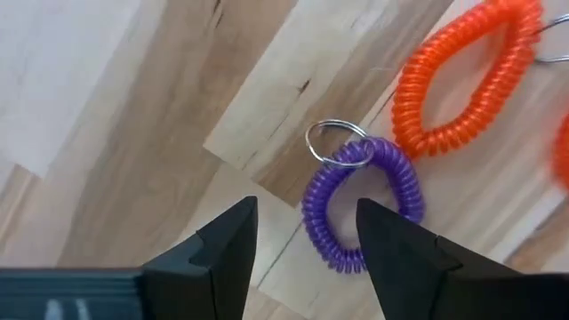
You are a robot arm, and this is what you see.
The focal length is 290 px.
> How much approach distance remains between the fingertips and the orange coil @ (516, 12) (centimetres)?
0.7 cm.
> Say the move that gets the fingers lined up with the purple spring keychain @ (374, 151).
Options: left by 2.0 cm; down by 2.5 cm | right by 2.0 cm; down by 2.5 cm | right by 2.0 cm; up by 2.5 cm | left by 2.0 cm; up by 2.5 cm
right by 2.0 cm; up by 2.5 cm
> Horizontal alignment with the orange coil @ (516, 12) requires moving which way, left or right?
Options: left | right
right
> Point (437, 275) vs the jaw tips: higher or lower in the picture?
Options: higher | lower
lower
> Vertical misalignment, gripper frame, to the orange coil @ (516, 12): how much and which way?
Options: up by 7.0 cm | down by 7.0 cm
up by 7.0 cm
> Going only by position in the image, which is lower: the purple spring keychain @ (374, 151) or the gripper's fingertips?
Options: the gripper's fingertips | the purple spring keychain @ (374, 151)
the gripper's fingertips
